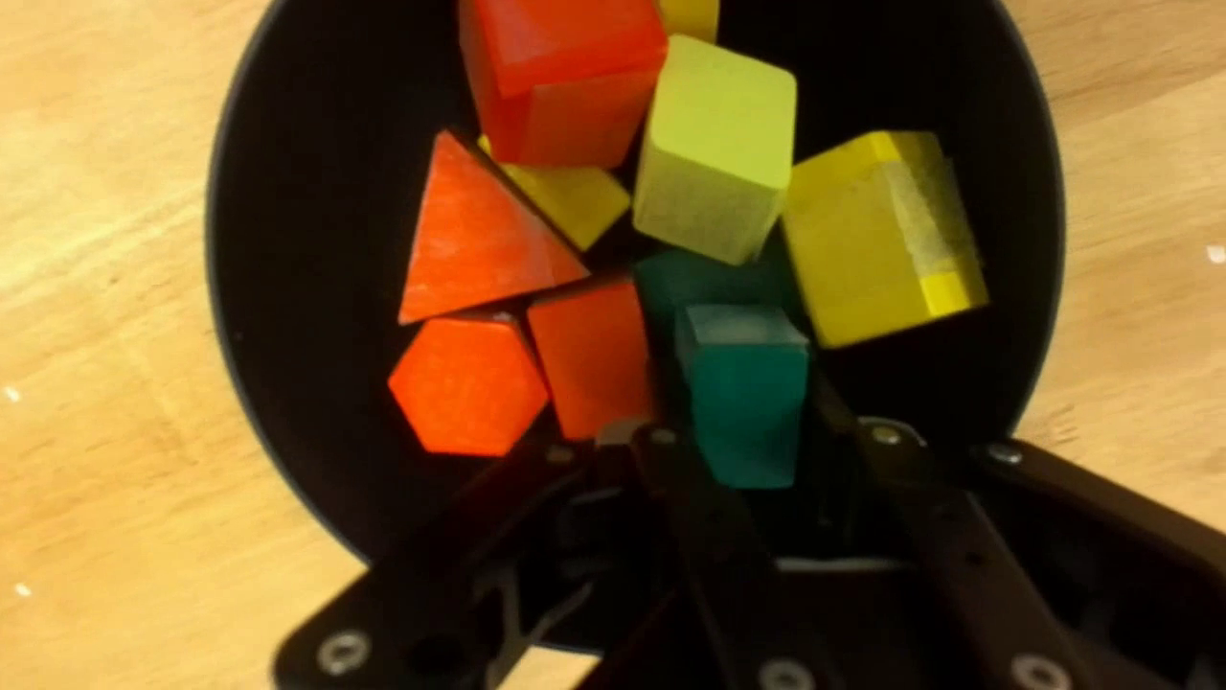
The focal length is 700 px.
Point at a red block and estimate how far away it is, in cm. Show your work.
Location: (594, 356)
Endpoints: (549, 381), (647, 349)
Size in pixels = √((647 - 549)² + (381 - 349)²) = 103 px
Physical size ≈ 2.5 cm
Distance = focal length · physical size / size in pixels = 700 · 2.5 / 103 = 17.0 cm
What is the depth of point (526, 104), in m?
0.14
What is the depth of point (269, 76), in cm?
13.8
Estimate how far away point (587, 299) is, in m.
0.17
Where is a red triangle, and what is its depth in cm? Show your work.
Location: (484, 235)
Endpoints: (452, 132), (495, 301)
Size in pixels = √((495 - 452)² + (301 - 132)²) = 174 px
Physical size ≈ 3.9 cm
Distance = focal length · physical size / size in pixels = 700 · 3.9 / 174 = 15.7 cm
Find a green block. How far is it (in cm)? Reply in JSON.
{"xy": [750, 407], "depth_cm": 14.5}
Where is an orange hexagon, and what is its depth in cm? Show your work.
Location: (469, 388)
Endpoints: (406, 418), (530, 353)
Size in pixels = √((530 - 406)² + (418 - 353)²) = 140 px
Physical size ≈ 3.6 cm
Distance = focal length · physical size / size in pixels = 700 · 3.6 / 140 = 18.0 cm
